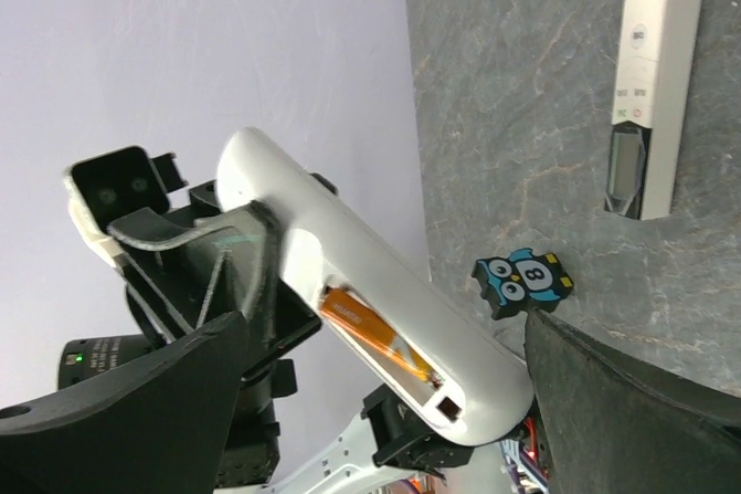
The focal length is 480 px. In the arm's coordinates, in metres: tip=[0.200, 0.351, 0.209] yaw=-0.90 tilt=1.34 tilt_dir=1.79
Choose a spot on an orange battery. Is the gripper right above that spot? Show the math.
Orange battery: pixel (343, 309)
Going straight down, the gripper lands at: (387, 321)
Offset right in the image ≈ -0.011 m
Offset up in the image ≈ -0.001 m
Image right, in the arm's axes = (cos(yaw), sin(yaw)) = (cos(-0.90), sin(-0.90)) = (0.622, -0.783)
Image up, in the arm's axes = (-sin(yaw), cos(yaw)) = (0.783, 0.622)
Move = offset right × image right + offset up × image up = -0.011 × (0.622, -0.783) + (-0.001) × (0.783, 0.622) = (-0.008, 0.008) m
Target = tip + move = (0.200, 0.351) + (-0.008, 0.008) = (0.192, 0.359) m
Distance to move = √((-0.008)² + 0.008²) = 0.011 m
Lined up (within 0.02 m)? 0.011 < 0.02, so yes
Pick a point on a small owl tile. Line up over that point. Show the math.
Small owl tile: pixel (526, 282)
Going straight down, the gripper lands at: (387, 321)
Offset right in the image ≈ -0.166 m (measured parallel to the ground, though from here the point appears right of the landing spot)
Offset up in the image ≈ -0.092 m (measured parallel to the ground, though from here the point appears above the landing spot)
Image right, in the arm's axes = (cos(yaw), sin(yaw)) = (cos(-0.90), sin(-0.90)) = (0.622, -0.783)
Image up, in the arm's axes = (-sin(yaw), cos(yaw)) = (0.783, 0.622)
Move = offset right × image right + offset up × image up = -0.166 × (0.622, -0.783) + (-0.092) × (0.783, 0.622) = (-0.175, 0.073) m
Target = tip + move = (0.200, 0.351) + (-0.175, 0.073) = (0.025, 0.424) m
Distance to move = √((-0.175)² + 0.073²) = 0.190 m
Already lined up (within 0.02 m)? 0.190 ≥ 0.02, so no
